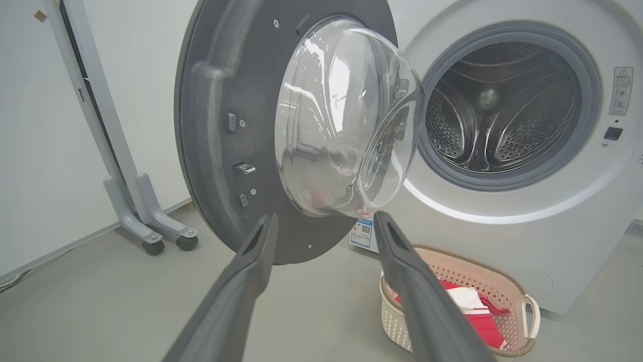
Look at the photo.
How far does the camera sit from the spot at (x=304, y=311), in m?
0.522 m.
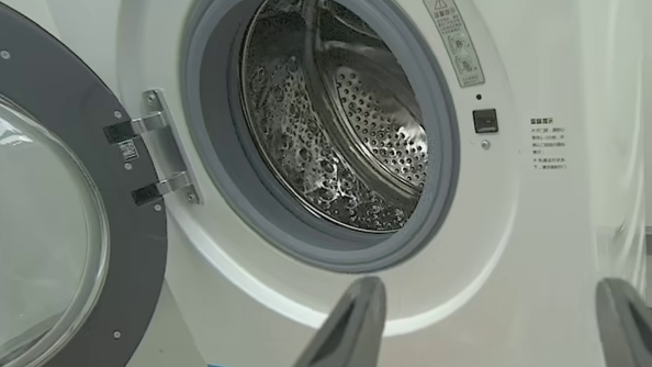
How far does the camera sit from the spot at (x=528, y=206), in m?
0.465 m.
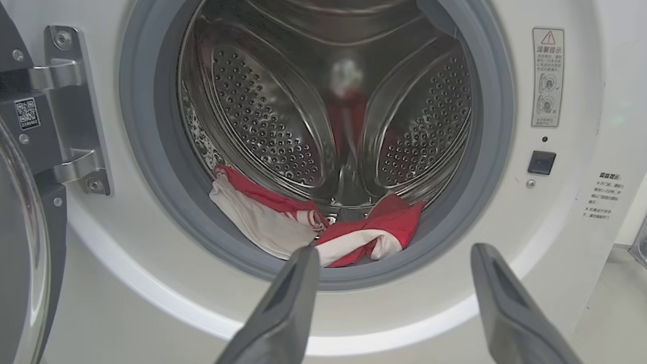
How far does the camera sit from the spot at (x=368, y=314), in m?
0.397 m.
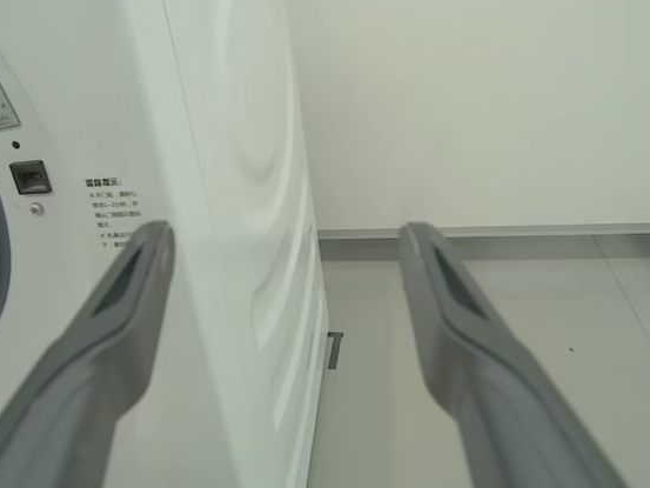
How far does the camera sit from the spot at (x=79, y=181), in m?
0.313 m.
